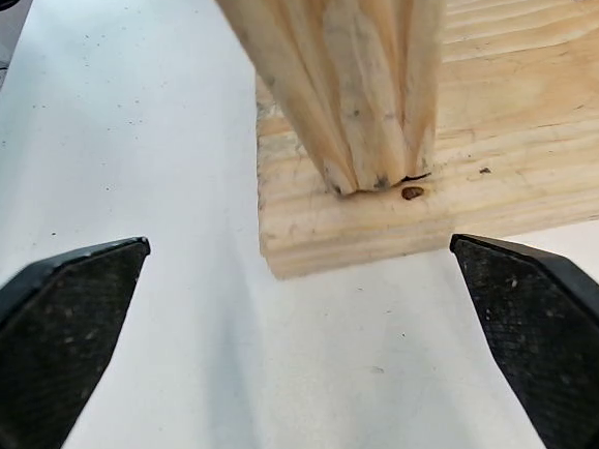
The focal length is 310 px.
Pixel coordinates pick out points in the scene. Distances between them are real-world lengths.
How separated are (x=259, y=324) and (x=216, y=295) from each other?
0.98 inches

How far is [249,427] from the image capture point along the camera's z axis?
0.114 meters

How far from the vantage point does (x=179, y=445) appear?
0.115 metres

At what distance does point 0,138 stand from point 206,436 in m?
0.286

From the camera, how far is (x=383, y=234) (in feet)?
0.408

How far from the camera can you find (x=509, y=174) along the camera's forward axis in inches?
4.70

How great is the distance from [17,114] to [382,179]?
312mm

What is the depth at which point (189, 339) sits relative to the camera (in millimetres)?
135

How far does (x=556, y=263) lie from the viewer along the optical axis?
0.066 meters

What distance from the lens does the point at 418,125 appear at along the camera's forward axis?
0.103 metres

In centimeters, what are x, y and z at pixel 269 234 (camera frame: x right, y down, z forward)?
(-1.3, 0.4, 13.5)

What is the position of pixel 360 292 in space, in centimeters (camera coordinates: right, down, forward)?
(2.5, 2.8, 12.7)

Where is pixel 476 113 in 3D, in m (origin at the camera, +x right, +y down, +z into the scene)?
(0.074, -0.046, 0.134)

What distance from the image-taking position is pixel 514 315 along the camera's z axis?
0.071 metres

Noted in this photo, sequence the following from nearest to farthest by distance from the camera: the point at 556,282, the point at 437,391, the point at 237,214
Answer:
the point at 556,282
the point at 437,391
the point at 237,214

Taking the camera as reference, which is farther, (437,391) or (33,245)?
(33,245)

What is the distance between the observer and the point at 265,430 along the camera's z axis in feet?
0.369

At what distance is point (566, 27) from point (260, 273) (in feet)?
0.608

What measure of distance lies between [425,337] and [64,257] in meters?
0.115

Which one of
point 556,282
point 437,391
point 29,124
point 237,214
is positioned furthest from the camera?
point 29,124

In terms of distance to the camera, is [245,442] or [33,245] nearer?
[245,442]

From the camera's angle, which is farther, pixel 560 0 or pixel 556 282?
pixel 560 0

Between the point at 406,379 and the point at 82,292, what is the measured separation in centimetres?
10.5
